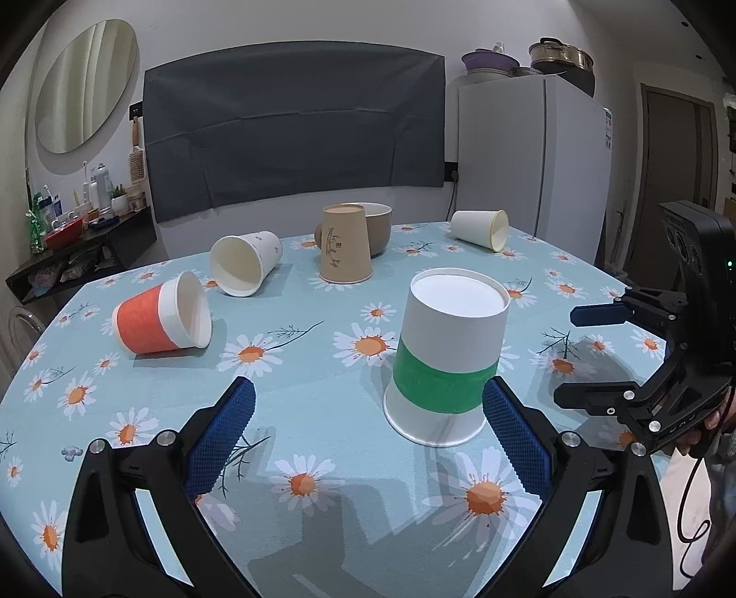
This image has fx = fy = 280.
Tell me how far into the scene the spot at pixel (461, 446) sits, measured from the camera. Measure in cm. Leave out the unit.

15.3

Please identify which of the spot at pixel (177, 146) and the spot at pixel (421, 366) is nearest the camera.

spot at pixel (421, 366)

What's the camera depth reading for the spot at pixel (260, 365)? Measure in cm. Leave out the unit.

21.7

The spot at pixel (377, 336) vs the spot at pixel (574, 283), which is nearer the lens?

spot at pixel (377, 336)

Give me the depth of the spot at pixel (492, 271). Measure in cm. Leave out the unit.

38.3

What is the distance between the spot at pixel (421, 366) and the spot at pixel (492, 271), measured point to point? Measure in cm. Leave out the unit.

29.6

